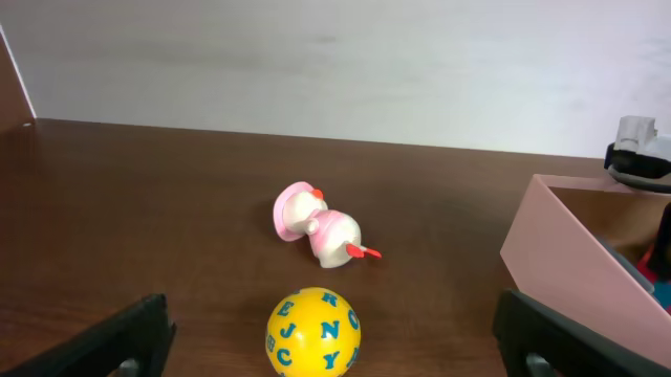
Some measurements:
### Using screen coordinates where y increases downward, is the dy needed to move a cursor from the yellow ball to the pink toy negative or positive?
Negative

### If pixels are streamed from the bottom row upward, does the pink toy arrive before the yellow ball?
No

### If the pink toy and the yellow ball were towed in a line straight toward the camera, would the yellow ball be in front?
Yes

